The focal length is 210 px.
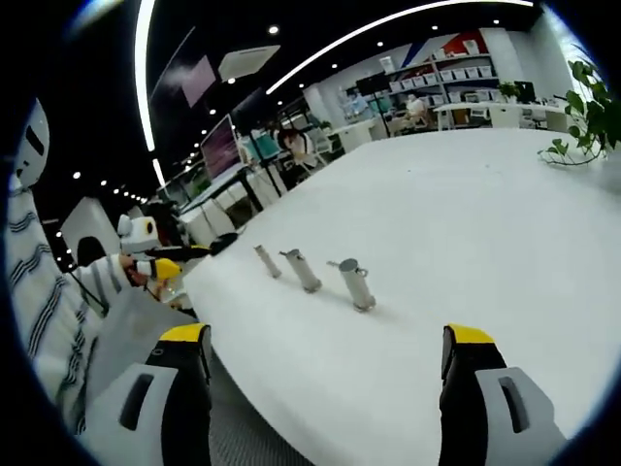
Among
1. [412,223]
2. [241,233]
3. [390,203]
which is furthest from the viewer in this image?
[241,233]

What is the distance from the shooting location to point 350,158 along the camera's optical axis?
90.8cm

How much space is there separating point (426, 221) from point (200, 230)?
232.2 centimetres

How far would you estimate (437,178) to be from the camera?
16.31 inches

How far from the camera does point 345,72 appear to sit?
4.370 m

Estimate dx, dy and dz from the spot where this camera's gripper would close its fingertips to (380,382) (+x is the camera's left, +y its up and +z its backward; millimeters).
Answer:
(-49, -65, -18)

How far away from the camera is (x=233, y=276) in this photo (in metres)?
0.419

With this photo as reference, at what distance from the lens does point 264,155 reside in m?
1.954

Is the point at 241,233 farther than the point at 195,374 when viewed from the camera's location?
Yes

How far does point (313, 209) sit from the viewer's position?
0.546 m

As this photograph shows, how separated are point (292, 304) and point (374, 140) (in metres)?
4.031

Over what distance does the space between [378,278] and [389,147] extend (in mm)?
793

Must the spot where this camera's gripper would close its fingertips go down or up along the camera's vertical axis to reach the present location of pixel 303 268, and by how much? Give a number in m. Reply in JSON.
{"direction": "up", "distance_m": 0.023}

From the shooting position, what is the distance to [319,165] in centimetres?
257.7

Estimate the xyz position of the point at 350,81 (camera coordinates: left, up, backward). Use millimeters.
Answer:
(-851, 4381, -4474)

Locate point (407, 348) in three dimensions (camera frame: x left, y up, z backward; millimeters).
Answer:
(-81, -103, -160)

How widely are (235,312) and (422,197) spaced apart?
0.407 metres

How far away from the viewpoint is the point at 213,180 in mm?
951

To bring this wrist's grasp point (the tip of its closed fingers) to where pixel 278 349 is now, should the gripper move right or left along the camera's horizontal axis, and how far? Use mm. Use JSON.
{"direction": "left", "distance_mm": 53}

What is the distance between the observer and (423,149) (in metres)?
0.635

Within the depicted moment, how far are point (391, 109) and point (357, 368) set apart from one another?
529.0 cm

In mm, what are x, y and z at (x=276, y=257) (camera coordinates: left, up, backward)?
(89, -40, -408)

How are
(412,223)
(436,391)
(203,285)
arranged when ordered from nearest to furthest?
(436,391) < (412,223) < (203,285)

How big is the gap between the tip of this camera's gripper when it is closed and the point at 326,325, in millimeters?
106

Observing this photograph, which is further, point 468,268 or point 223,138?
point 223,138

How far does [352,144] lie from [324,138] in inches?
22.21

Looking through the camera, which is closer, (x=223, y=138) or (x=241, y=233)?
(x=241, y=233)
